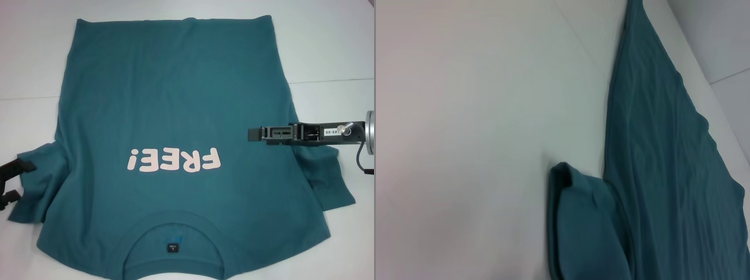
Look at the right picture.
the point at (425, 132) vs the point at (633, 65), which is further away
The point at (633, 65).
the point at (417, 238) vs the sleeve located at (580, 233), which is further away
The sleeve located at (580, 233).
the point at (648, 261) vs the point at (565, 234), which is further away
The point at (648, 261).
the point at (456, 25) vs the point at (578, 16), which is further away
The point at (578, 16).
